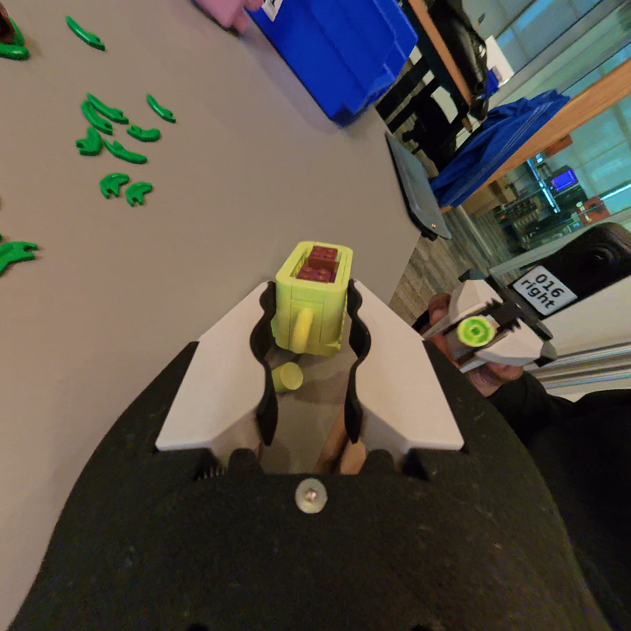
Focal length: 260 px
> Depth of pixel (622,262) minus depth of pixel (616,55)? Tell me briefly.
Around -359.3 centimeters, I think.
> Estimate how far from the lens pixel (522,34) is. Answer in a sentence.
It's about 443.4 centimeters away.
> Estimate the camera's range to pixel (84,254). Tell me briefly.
Approximately 12.0 centimeters.
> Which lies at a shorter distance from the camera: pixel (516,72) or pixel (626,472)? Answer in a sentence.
It looks like pixel (626,472) is nearer.
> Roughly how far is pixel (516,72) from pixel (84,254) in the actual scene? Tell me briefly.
Close to 722.3 centimeters.
